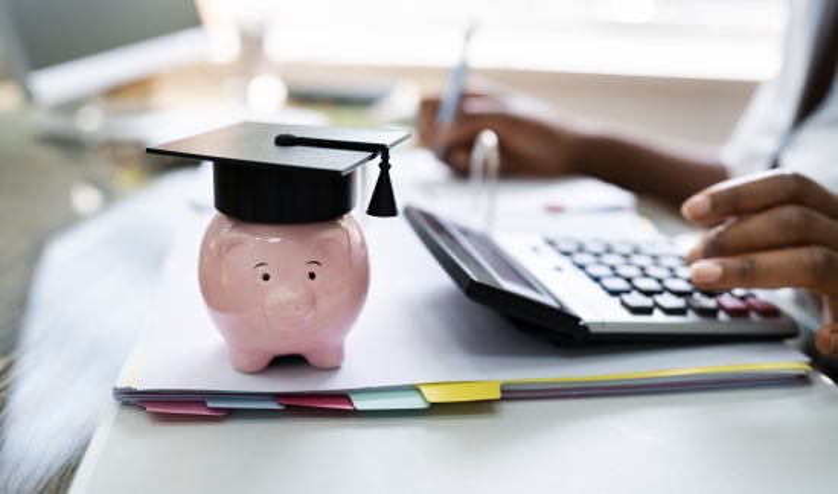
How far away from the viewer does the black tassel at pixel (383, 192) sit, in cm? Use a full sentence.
From where the picture was taken, the black tassel at pixel (383, 192) is about 40.8 centimeters away.
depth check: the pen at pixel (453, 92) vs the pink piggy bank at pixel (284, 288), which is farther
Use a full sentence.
Out of the pen at pixel (453, 92) and the pink piggy bank at pixel (284, 288), the one further from the camera is the pen.
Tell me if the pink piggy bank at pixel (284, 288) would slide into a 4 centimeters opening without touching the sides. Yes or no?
no
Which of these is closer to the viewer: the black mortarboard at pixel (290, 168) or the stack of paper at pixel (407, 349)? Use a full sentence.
In this photo, of the black mortarboard at pixel (290, 168) and the stack of paper at pixel (407, 349), the one closer to the camera is the black mortarboard.
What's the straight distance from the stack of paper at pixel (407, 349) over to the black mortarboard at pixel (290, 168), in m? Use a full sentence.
The Euclidean distance from the stack of paper at pixel (407, 349) to the black mortarboard at pixel (290, 168) measures 0.113 meters.
